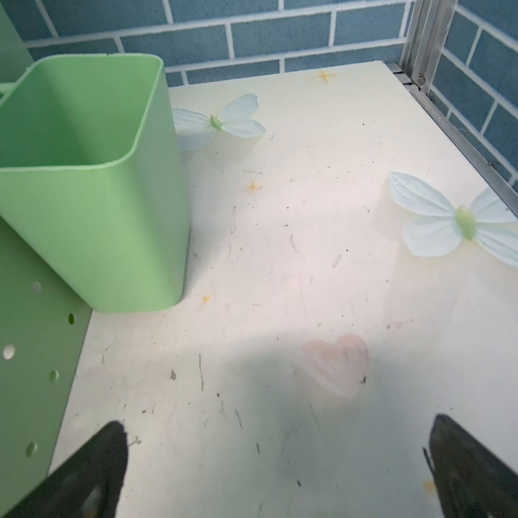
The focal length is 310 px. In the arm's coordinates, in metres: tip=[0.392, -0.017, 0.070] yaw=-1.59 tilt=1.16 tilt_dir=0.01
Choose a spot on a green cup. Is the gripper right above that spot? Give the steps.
Green cup: pixel (75, 199)
Going straight down, the gripper lands at: (277, 467)
Gap right in the picture ~ -0.070 m
Gap up in the picture ~ 0.068 m
Picture right, in the arm's axes = (cos(yaw), sin(yaw)) = (cos(-1.59), sin(-1.59)) = (-0.019, -1.000)
Picture up, in the arm's axes = (-sin(yaw), cos(yaw)) = (1.000, -0.019)
Move = gap right * picture right + gap up * picture up = -0.070 * (-0.019, -1.000) + 0.068 * (1.000, -0.019) = (0.069, 0.069) m
New position = tip + move = (0.392, -0.017) + (0.069, 0.069) = (0.461, 0.052) m
Length of the move = sqrt(0.069**2 + 0.069**2) = 0.098 m
Lined up (within 0.02 m)? 0.098 >= 0.02, so no
